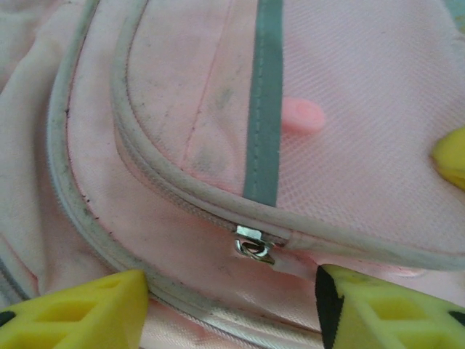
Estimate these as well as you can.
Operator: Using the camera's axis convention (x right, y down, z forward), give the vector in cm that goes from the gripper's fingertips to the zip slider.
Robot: (0.7, -1.2, -0.5)
